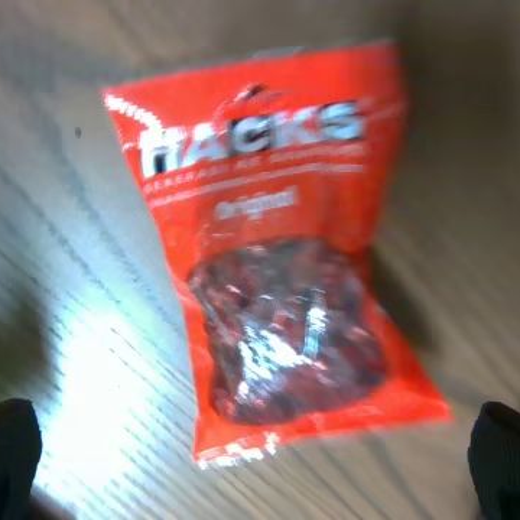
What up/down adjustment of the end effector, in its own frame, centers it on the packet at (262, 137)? Go 1.4 inches up.
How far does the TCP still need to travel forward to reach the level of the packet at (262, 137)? Around 4.3 inches forward.
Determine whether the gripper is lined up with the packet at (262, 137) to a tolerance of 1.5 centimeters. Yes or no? No
